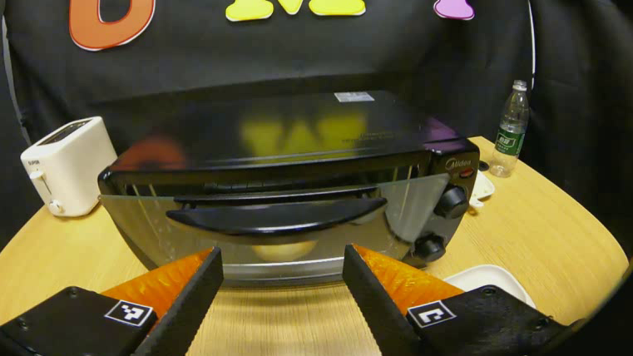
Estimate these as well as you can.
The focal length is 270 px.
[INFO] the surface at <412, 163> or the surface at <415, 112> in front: the surface at <412, 163>
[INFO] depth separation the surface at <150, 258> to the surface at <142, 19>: 167 millimeters
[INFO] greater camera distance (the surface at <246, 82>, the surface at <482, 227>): the surface at <246, 82>
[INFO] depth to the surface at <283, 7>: 445 millimeters
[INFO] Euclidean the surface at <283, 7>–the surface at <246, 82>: 205 millimeters
